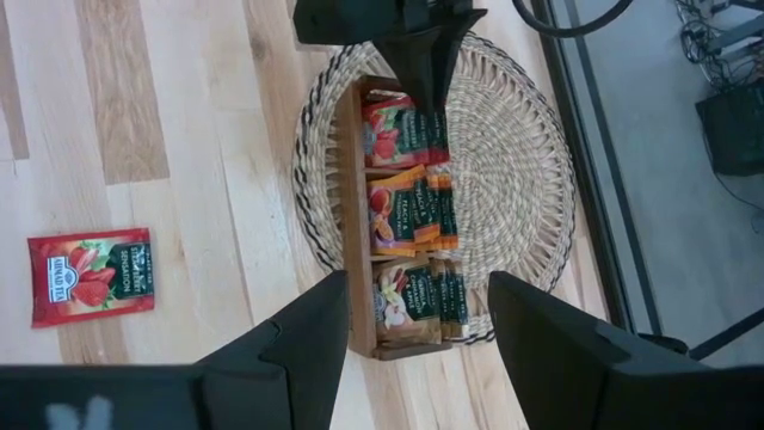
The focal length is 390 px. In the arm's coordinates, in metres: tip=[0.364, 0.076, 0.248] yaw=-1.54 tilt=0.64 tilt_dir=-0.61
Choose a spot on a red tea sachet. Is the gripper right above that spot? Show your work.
Red tea sachet: at (91, 266)
Spot straight below the gripper: (276, 276)
Offset right in the picture ≈ -0.138 m
Offset up in the picture ≈ 0.007 m
Picture right, in the arm's axes = (cos(yaw), sin(yaw)) = (cos(-1.54), sin(-1.54)) = (0.031, -1.000)
Picture up, in the arm's axes = (-sin(yaw), cos(yaw)) = (1.000, 0.031)
Move = offset right × picture right + offset up × picture up = -0.138 × (0.031, -1.000) + 0.007 × (1.000, 0.031) = (0.003, 0.138) m
New position = tip + move = (0.364, 0.076) + (0.003, 0.138) = (0.367, 0.214) m
Length of the move = √(0.003² + 0.138²) = 0.138 m
Lined up (within 0.02 m)? 0.138 ≥ 0.02, so no
